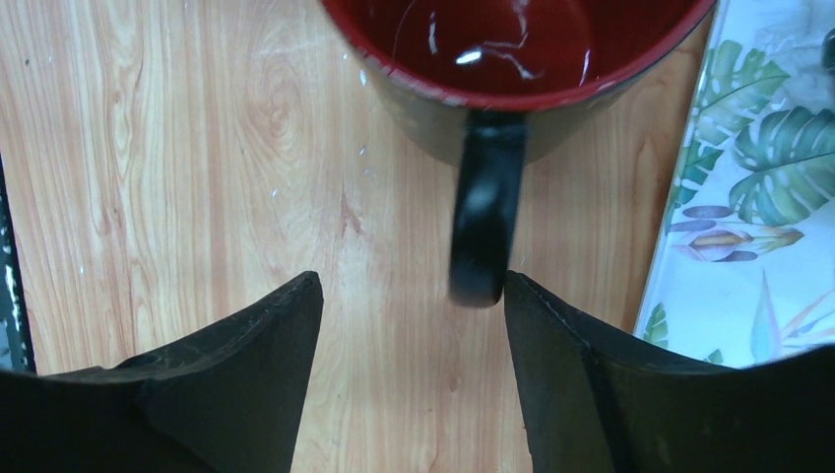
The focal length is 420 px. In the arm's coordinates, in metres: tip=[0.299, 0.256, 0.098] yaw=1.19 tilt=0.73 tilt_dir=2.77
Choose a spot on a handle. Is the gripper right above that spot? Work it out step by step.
Handle: at (496, 128)
Where the gripper would land: (406, 245)
Error right in the picture ≈ 0.029 m
Error up in the picture ≈ 0.049 m
Picture right, in the arm's axes = (cos(yaw), sin(yaw)) = (cos(1.19), sin(1.19)) = (0.372, 0.928)
Picture up, in the arm's axes = (-sin(yaw), cos(yaw)) = (-0.928, 0.372)
Move = error right × picture right + error up × picture up = 0.029 × (0.372, 0.928) + 0.049 × (-0.928, 0.372) = (-0.035, 0.045) m
Target = tip + move = (0.299, 0.256) + (-0.035, 0.045) = (0.264, 0.301) m
Length of the move = √((-0.035)² + 0.045²) = 0.057 m
Lined up (within 0.02 m)? 0.057 ≥ 0.02, so no
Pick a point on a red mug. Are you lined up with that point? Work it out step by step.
Red mug: at (494, 71)
Where the gripper would land: (406, 245)
Error right in the picture ≈ 0.045 m
Error up in the picture ≈ 0.088 m
Picture right, in the arm's axes = (cos(yaw), sin(yaw)) = (cos(1.19), sin(1.19)) = (0.372, 0.928)
Picture up, in the arm's axes = (-sin(yaw), cos(yaw)) = (-0.928, 0.372)
Move = error right × picture right + error up × picture up = 0.045 × (0.372, 0.928) + 0.088 × (-0.928, 0.372) = (-0.065, 0.074) m
Target = tip + move = (0.299, 0.256) + (-0.065, 0.074) = (0.234, 0.330) m
Length of the move = √((-0.065)² + 0.074²) = 0.098 m
Lined up (within 0.02 m)? 0.098 ≥ 0.02, so no
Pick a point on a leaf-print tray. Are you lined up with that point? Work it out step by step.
Leaf-print tray: at (738, 307)
Where the gripper would land: (406, 245)
Error right in the picture ≈ 0.172 m
Error up in the picture ≈ -0.032 m
Picture right, in the arm's axes = (cos(yaw), sin(yaw)) = (cos(1.19), sin(1.19)) = (0.372, 0.928)
Picture up, in the arm's axes = (-sin(yaw), cos(yaw)) = (-0.928, 0.372)
Move = error right × picture right + error up × picture up = 0.172 × (0.372, 0.928) + (-0.032) × (-0.928, 0.372) = (0.094, 0.148) m
Target = tip + move = (0.299, 0.256) + (0.094, 0.148) = (0.393, 0.404) m
Length of the move = √(0.094² + 0.148²) = 0.175 m
Lined up (within 0.02 m)? 0.175 ≥ 0.02, so no
